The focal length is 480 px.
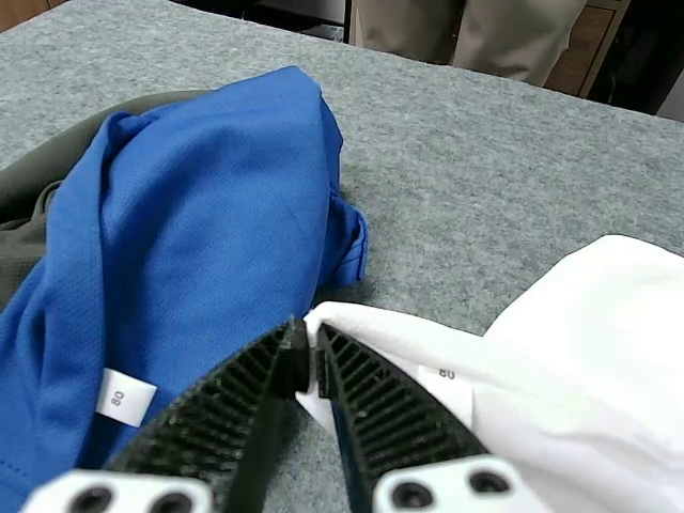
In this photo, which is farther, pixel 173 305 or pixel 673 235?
pixel 673 235

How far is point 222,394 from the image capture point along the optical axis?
0.097 meters

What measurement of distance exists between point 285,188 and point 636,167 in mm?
219

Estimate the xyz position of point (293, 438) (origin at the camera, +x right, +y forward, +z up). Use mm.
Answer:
(-14, 187, -73)

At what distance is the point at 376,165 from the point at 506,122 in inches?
3.78

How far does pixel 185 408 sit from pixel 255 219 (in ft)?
0.351

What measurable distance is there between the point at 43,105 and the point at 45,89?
1.05 inches

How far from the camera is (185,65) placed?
1.334 ft

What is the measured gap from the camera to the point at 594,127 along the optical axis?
1.033 ft

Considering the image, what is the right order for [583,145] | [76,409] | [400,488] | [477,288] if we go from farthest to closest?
[583,145]
[477,288]
[76,409]
[400,488]

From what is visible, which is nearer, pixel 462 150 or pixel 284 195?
pixel 284 195

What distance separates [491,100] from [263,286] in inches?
9.63

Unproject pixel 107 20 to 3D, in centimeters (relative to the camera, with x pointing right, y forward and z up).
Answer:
(-21.9, 48.0, 22.6)

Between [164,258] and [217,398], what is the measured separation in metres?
0.105

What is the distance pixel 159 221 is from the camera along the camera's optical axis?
0.192m

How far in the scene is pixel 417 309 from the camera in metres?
0.227

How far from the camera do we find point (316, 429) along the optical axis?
18.9cm

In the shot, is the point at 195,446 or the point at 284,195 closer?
the point at 195,446

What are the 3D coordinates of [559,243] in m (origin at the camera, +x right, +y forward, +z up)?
(0.117, 0.249, 0.003)

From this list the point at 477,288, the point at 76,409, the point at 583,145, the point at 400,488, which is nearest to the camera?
the point at 400,488

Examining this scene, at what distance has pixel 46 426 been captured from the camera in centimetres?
16.2

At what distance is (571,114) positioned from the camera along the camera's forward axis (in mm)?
326

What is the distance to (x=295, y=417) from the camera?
0.632 ft
